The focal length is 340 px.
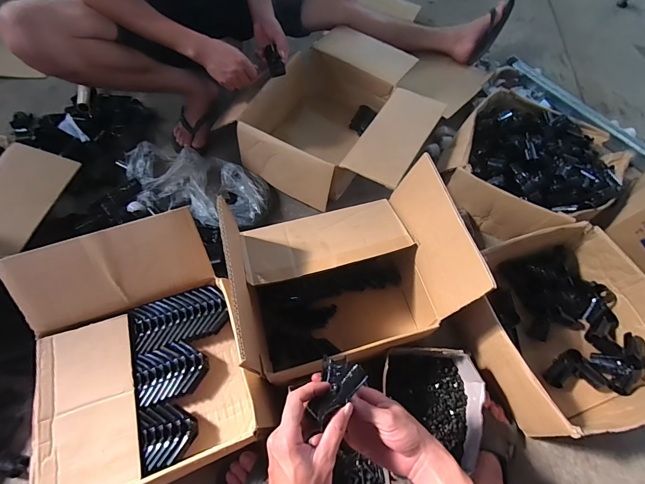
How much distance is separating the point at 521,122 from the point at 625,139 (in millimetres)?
337

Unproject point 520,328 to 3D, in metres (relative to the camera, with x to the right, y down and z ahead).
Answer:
(0.402, 0.174, 0.675)

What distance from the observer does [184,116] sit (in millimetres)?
941

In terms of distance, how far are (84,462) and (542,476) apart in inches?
29.38

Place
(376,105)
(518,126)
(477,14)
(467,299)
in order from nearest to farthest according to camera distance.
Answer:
(467,299) → (518,126) → (376,105) → (477,14)

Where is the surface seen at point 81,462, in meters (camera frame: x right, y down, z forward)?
(-0.354, 0.325, 0.514)

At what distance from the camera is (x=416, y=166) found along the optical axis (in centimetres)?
61.4

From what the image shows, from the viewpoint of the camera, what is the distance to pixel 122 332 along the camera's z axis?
60.8 cm

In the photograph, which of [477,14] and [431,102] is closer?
[431,102]

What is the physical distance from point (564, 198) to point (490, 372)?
41.6 cm

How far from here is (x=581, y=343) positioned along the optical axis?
0.671m

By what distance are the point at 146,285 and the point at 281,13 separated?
2.658 feet

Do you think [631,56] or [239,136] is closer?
[239,136]

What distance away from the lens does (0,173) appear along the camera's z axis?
2.479 ft

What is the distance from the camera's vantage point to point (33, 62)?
0.656m

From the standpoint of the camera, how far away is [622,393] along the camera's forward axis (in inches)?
23.97

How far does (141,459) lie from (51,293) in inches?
12.01

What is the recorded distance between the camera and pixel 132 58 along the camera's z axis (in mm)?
777

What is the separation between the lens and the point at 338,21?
3.101ft

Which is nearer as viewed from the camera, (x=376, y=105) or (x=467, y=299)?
(x=467, y=299)

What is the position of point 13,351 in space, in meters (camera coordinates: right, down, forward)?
(-0.602, 0.214, 0.689)

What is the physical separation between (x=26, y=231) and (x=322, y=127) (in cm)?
72.9

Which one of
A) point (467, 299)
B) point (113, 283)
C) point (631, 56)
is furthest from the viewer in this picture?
point (631, 56)
